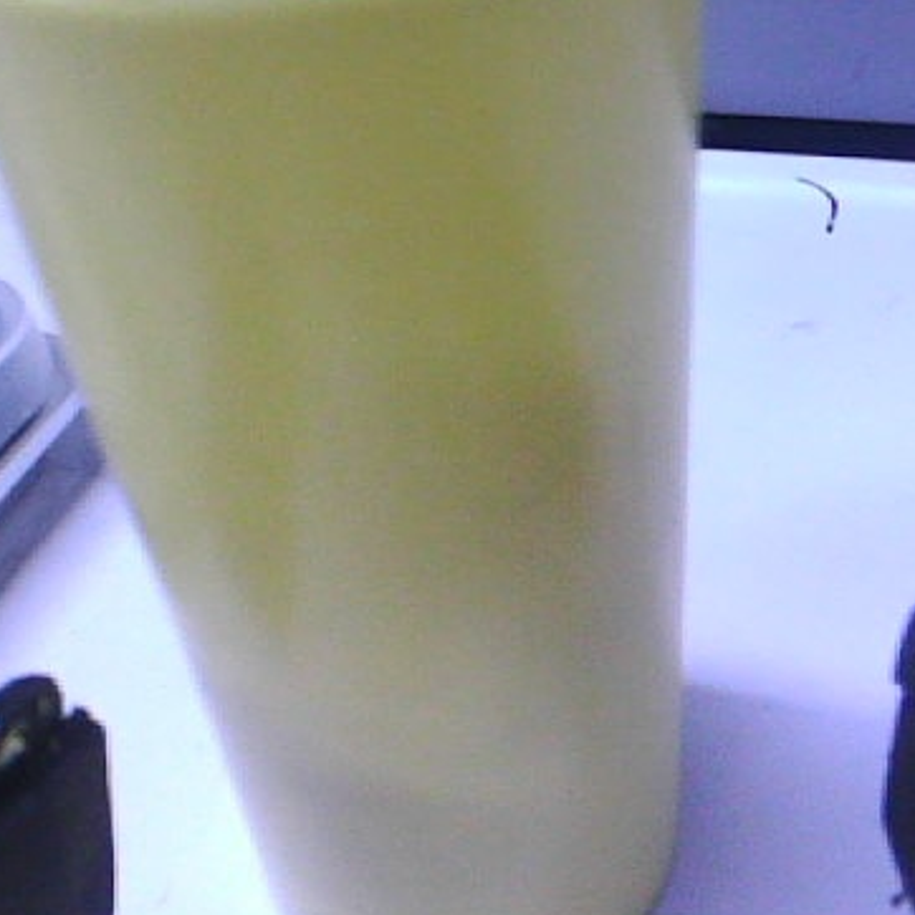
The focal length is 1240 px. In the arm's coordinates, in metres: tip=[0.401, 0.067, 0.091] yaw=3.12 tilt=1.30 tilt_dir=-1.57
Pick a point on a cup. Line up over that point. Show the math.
Cup: pixel (337, 107)
Spot straight below the gripper: (494, 754)
Error right in the image ~ -0.006 m
Error up in the image ~ 0.003 m
Image right, in the arm's axes = (cos(yaw), sin(yaw)) = (cos(3.12), sin(3.12)) = (-1.000, 0.022)
Image up, in the arm's axes = (-sin(yaw), cos(yaw)) = (-0.022, -1.000)
Move = error right * image right + error up * image up = -0.006 * (-1.000, 0.022) + 0.003 * (-0.022, -1.000) = (0.006, -0.003) m
Goal = tip + move = (0.401, 0.067) + (0.006, -0.003) = (0.407, 0.064) m
Distance to move = sqrt(0.006**2 + (-0.003)**2) = 0.007 m
Lined up before the move (within 0.02 m)? 0.007 < 0.02, so yes
